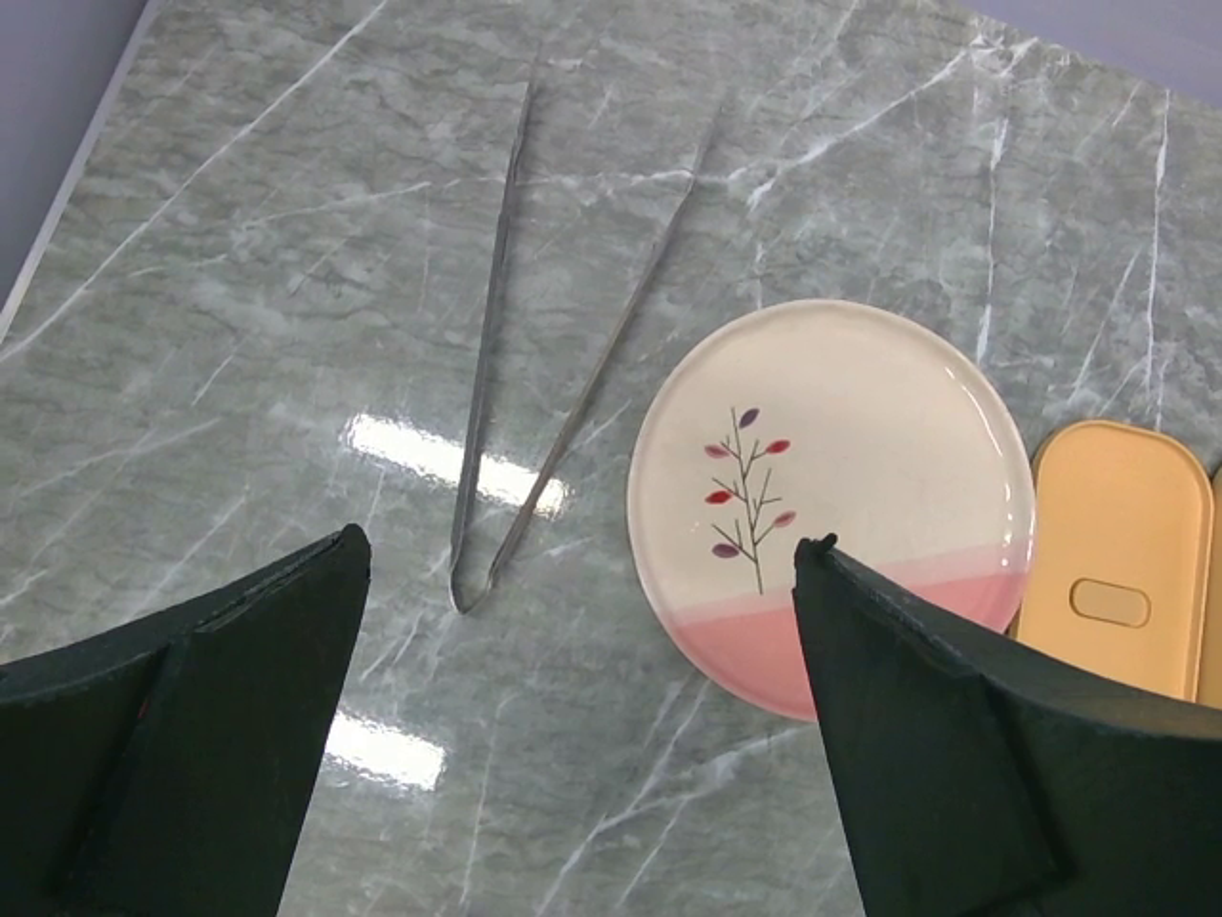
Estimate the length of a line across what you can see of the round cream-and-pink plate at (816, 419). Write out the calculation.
Real size ≈ 20.7 cm
Opposite edges: (642, 581), (1007, 411)
Size in pixels = √((1007 - 642)² + (581 - 411)²) = 403 px
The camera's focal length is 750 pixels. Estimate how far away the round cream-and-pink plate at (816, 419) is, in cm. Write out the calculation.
Depth = focal length · real size / size in pixels = 750 · 20.7 / 403 = 38.5 cm
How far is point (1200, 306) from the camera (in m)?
0.419
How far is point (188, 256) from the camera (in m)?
0.363
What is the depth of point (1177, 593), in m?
0.389
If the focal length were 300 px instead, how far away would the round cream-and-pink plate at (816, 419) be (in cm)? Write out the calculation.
Depth = focal length · real size / size in pixels = 300 · 20.7 / 403 = 15.4 cm
